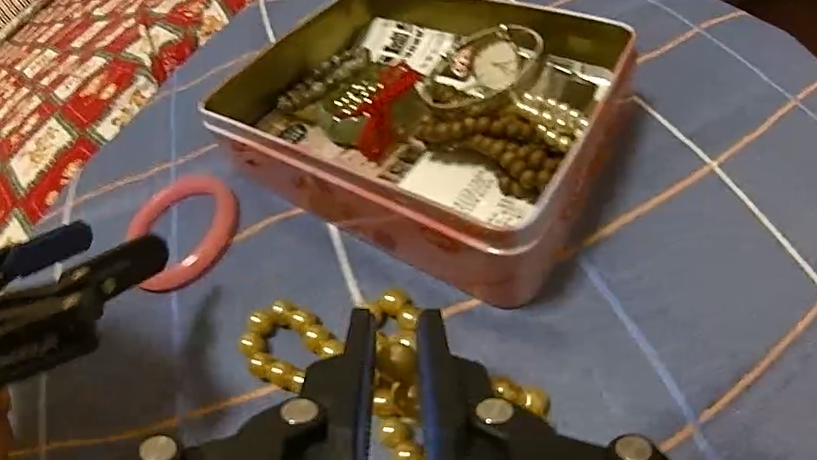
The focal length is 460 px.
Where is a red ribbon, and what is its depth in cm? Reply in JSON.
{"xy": [399, 77], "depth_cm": 23.3}
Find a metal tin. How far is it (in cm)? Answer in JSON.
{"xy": [503, 266], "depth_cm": 14.9}
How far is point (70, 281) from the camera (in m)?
0.136
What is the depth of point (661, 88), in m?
0.224
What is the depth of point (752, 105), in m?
0.195
